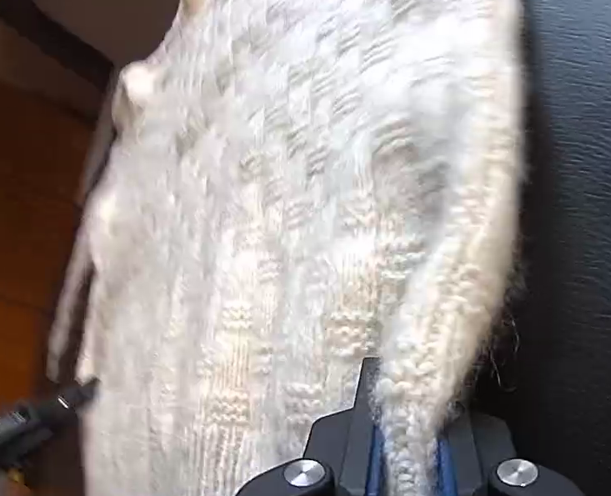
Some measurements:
From the look of it, pixel <87, 68> is 1.27 m from the camera.
In terms of distance to the camera, between pixel <607, 92> and pixel <12, 175> the larger belongs to pixel <12, 175>.
Between pixel <286, 489> and pixel <87, 57>, the one that comes first in depth is pixel <286, 489>.
Seen from the camera, pixel <32, 358> lies at a depth of 1.26 m.
The camera sees pixel <4, 303> at a depth of 1.28 m.
